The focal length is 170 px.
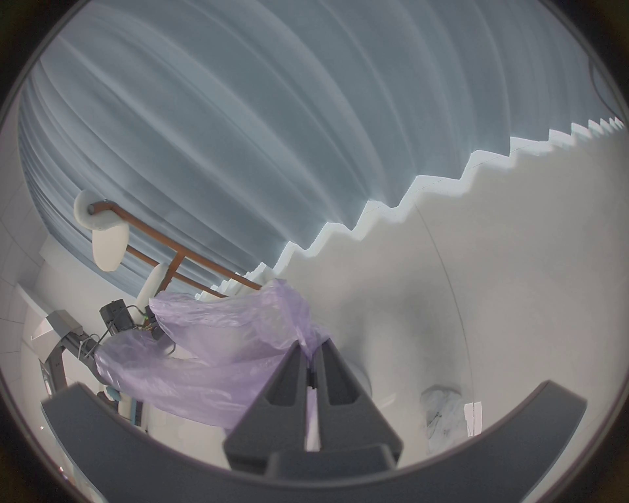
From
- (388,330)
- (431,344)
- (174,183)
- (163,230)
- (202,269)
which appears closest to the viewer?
(431,344)

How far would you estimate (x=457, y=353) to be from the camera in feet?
0.71

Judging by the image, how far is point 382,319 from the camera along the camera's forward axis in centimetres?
35.2

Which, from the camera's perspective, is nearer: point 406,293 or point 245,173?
point 406,293

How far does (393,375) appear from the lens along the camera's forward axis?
0.27 m

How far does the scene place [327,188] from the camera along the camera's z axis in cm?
44.6

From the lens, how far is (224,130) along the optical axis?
1.211ft

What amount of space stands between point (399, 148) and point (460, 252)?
290 millimetres

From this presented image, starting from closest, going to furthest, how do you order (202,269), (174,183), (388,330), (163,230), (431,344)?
(431,344)
(388,330)
(174,183)
(163,230)
(202,269)

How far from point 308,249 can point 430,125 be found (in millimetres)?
567

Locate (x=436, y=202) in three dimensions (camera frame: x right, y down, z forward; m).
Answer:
(0.341, -0.138, 0.399)

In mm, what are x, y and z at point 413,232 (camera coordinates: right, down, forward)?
(265, -53, 412)

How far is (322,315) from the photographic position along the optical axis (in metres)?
0.48

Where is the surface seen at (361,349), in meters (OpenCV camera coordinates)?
(0.108, 0.217, 0.341)

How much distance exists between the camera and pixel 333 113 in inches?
12.87

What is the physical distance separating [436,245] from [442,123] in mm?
292

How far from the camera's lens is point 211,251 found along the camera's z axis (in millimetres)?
733

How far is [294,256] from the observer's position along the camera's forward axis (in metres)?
0.72

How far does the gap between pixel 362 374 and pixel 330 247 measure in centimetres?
40.7

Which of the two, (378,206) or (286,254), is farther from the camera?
(286,254)

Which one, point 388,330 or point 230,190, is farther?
point 230,190

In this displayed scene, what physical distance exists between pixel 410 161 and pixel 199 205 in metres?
0.67

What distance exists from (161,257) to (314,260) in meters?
0.90
